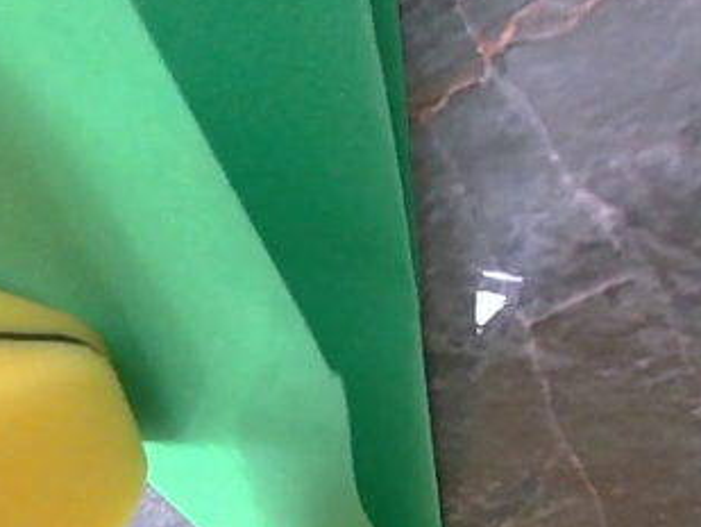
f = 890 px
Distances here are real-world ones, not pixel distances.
- From pixel column 207, row 194, how far is pixel column 382, row 385? A rough figure will do.
- 21 mm
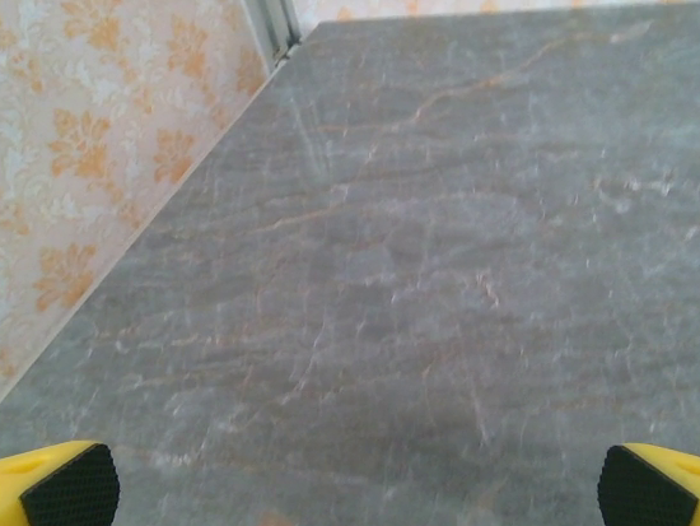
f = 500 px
- From pixel column 64, row 489, how far is pixel column 556, row 172? A rough figure will do.
- 277 mm
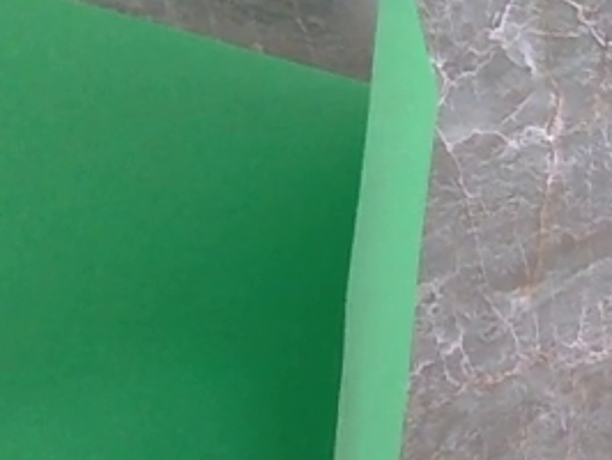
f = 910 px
- From pixel column 51, row 231, how far is pixel column 488, row 396? A rough figure will do.
- 97 mm
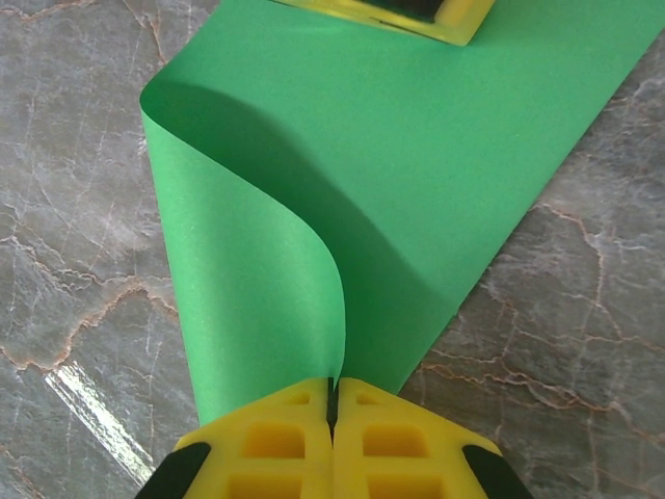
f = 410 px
- From pixel column 573, row 481, how far is pixel column 580, row 238? A rough figure will do.
- 49 mm
